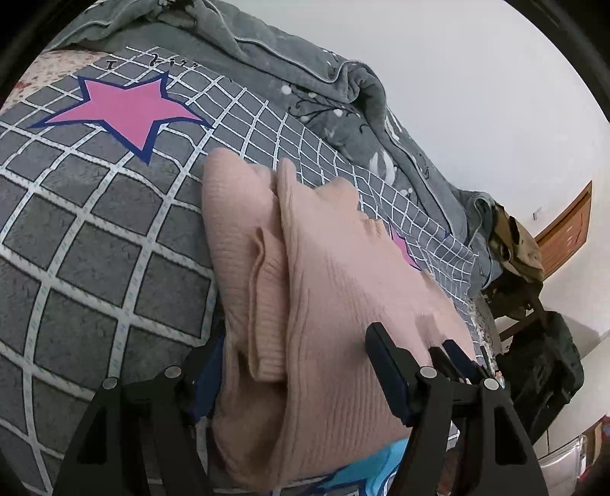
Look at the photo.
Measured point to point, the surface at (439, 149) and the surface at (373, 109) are 0.576m apart.
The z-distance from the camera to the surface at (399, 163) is 0.482m.
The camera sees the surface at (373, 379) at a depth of 0.104m.
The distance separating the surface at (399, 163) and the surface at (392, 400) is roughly 0.538m.
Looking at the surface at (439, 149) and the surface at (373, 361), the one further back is the surface at (439, 149).
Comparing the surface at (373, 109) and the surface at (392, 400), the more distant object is the surface at (373, 109).
